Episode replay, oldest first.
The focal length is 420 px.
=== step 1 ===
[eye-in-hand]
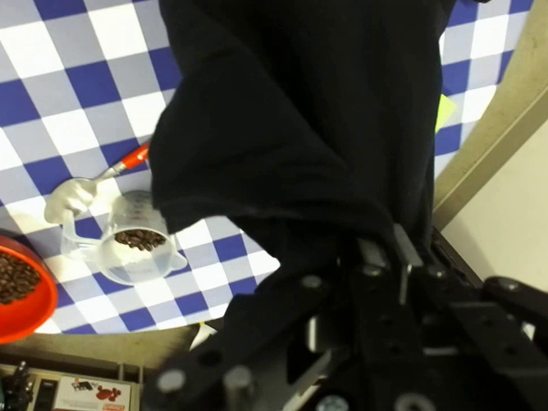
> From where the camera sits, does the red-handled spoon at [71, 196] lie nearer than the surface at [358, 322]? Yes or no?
no
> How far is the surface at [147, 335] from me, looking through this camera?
about 63.2 inches
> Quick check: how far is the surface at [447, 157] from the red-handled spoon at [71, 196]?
about 18.4 inches
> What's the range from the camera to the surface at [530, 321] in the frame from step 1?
about 4.2 inches
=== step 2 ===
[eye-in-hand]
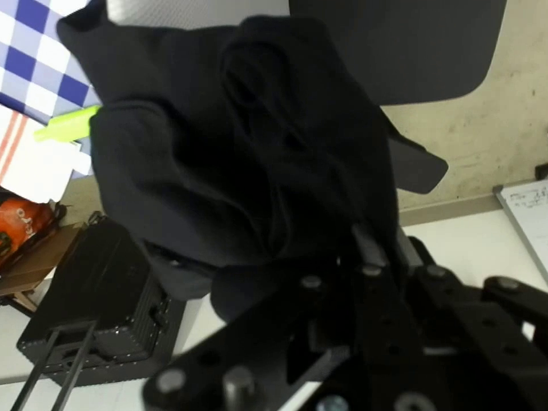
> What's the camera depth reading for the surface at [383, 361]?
about 3.3 inches
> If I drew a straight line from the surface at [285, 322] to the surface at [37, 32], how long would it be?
about 26.9 inches
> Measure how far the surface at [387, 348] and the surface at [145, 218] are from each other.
about 4.8 inches
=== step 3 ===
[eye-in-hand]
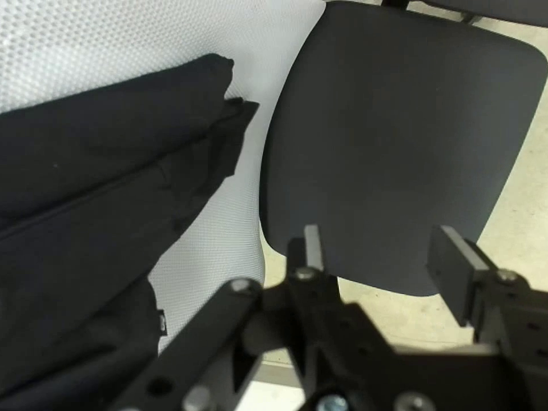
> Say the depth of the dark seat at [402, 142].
about 29.0 inches
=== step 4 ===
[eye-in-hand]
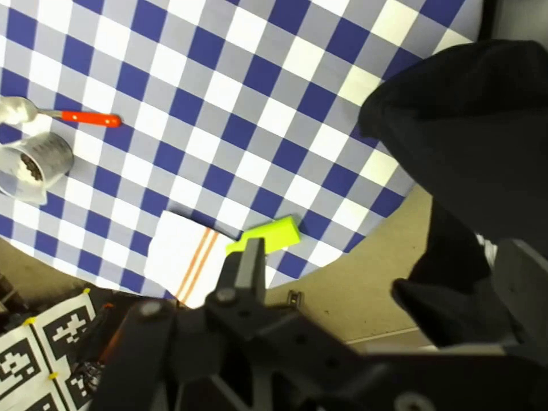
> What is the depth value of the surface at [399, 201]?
about 23.5 inches
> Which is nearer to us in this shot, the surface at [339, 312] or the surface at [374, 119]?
the surface at [374, 119]
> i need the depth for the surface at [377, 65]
about 20.5 inches
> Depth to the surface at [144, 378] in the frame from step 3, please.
about 3.4 inches
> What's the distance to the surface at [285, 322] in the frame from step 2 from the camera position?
about 4.1 inches
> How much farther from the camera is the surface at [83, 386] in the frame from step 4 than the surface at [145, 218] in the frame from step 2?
59.7 inches
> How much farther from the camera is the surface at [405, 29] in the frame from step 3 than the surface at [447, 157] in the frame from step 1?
4.3 inches
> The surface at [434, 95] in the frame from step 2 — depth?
about 35.8 inches
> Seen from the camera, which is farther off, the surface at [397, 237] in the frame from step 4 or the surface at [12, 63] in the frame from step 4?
the surface at [397, 237] in the frame from step 4
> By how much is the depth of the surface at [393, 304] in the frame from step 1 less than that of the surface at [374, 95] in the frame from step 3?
24.1 inches
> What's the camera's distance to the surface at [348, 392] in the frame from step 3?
about 3.2 inches
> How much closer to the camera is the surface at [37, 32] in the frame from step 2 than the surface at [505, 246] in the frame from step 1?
29.4 inches
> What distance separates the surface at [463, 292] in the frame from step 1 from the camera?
about 4.6 inches
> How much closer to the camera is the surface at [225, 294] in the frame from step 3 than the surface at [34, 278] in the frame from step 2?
58.1 inches
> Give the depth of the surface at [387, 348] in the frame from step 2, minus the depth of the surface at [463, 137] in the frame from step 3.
-24.7 inches
